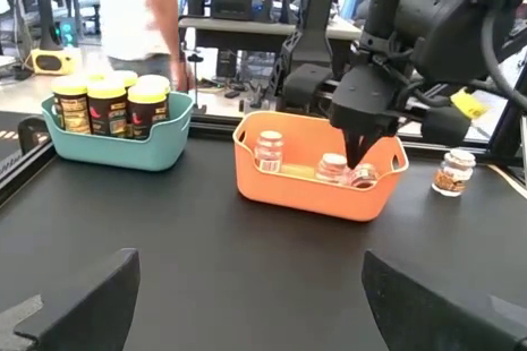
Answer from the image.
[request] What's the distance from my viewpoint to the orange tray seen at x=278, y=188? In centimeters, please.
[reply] Roughly 45 cm.
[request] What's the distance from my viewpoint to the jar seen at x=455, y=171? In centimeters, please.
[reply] Roughly 51 cm.
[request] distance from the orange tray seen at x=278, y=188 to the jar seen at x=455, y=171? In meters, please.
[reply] That's roughly 0.26 m.
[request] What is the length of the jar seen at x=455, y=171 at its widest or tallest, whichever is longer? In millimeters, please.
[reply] It measures roughly 67 mm.
